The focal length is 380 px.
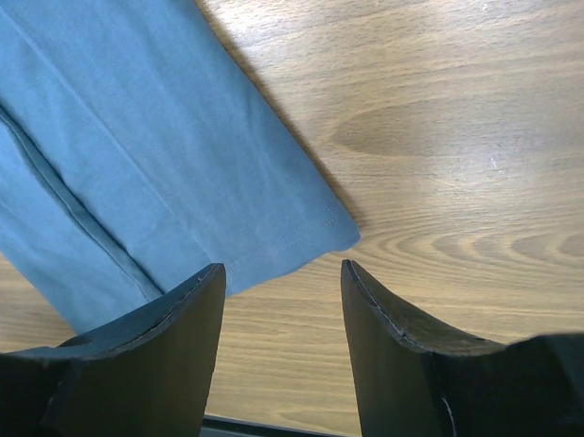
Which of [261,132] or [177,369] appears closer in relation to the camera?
[177,369]

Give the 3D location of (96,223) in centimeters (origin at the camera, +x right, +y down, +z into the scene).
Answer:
(-14.2, 0.4, 27.1)

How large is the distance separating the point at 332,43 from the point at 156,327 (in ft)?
0.519

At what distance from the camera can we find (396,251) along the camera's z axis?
0.226m

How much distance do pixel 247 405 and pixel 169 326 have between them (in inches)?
11.11

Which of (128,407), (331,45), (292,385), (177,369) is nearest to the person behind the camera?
(128,407)

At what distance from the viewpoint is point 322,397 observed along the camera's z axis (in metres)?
0.301

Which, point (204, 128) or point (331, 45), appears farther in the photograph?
point (204, 128)

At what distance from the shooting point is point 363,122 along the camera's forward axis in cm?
19.7

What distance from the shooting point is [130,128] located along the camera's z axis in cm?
22.8

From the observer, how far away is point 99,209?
266 mm

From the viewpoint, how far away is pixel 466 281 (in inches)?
8.79

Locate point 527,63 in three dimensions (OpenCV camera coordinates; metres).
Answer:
(0.107, -0.071, 0.168)

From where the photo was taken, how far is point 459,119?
18.5 centimetres

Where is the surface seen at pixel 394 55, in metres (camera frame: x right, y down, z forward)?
(0.049, -0.079, 0.180)

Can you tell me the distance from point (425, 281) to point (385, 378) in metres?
0.167

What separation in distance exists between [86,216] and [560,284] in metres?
0.309

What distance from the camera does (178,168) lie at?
234mm

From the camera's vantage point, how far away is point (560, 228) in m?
0.196

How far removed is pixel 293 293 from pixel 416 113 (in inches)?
5.58

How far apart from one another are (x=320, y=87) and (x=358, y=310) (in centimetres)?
12.9

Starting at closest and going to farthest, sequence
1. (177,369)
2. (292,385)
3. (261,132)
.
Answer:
(177,369) → (261,132) → (292,385)
